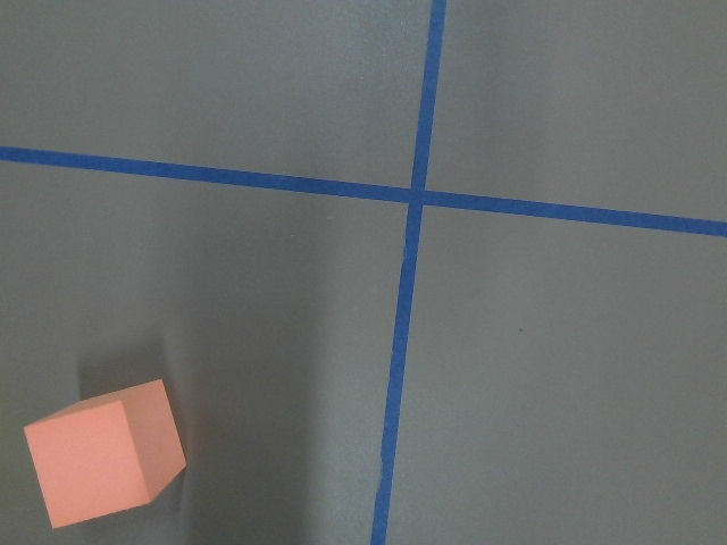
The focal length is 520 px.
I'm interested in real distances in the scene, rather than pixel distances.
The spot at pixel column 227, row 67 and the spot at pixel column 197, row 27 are 0.035 m apart.
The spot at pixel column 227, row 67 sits 0.364 m from the camera.
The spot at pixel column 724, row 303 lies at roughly 0.360 m from the camera.
